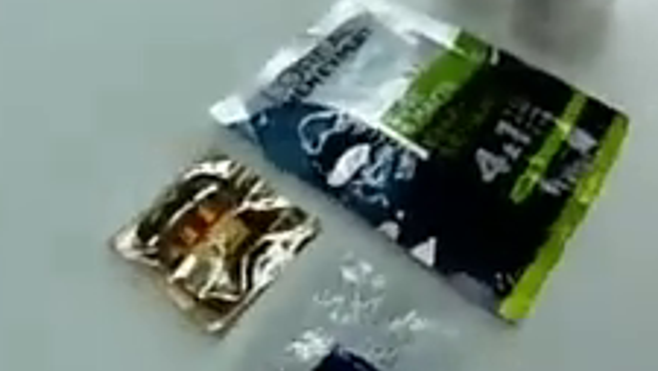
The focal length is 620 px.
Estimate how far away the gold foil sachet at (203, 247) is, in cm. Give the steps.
Physical size ≈ 6.0 cm
Edge pixels: (166, 289), (265, 181)
Size in the image = √((265 − 166)² + (289 − 181)²) = 147 px
Distance from the camera = focal length × physical size / size in the image = 620 × 6.0 / 147 = 25.3 cm
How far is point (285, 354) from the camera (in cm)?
21.3
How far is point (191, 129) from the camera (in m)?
0.28
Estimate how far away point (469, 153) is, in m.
0.26
